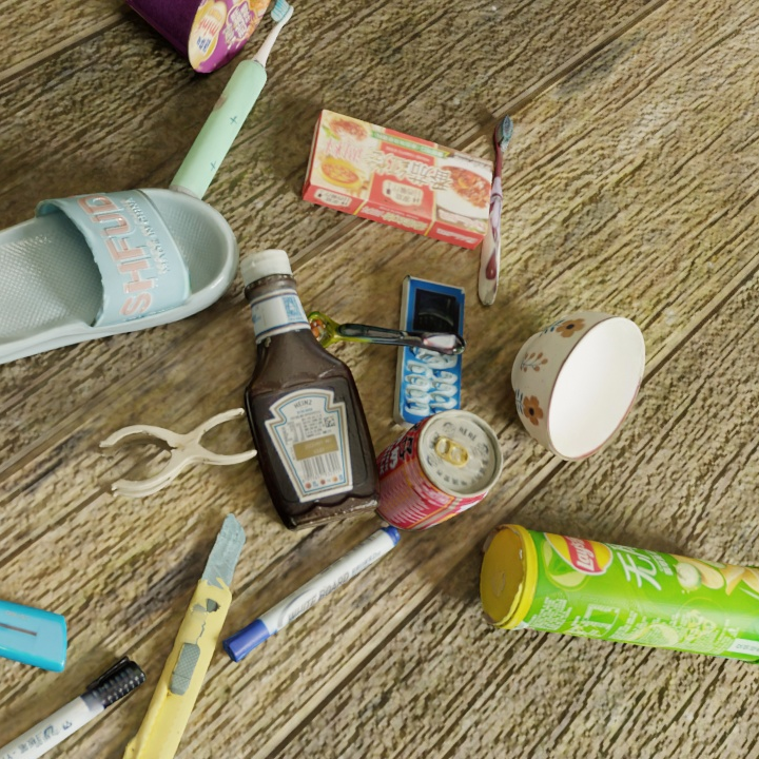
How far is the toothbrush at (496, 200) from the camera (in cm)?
81.1
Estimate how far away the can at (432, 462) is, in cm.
66.7
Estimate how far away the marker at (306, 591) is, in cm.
65.6
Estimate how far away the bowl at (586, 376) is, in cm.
73.0
